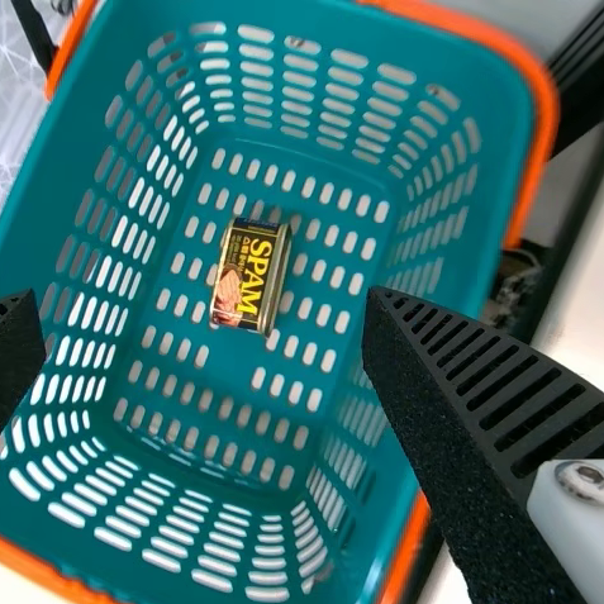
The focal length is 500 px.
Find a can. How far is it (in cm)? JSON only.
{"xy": [252, 266], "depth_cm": 41.6}
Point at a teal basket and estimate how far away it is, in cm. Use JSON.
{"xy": [185, 461], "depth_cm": 44.7}
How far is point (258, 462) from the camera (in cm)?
44.3
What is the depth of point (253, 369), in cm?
45.6
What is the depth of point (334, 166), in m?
0.471
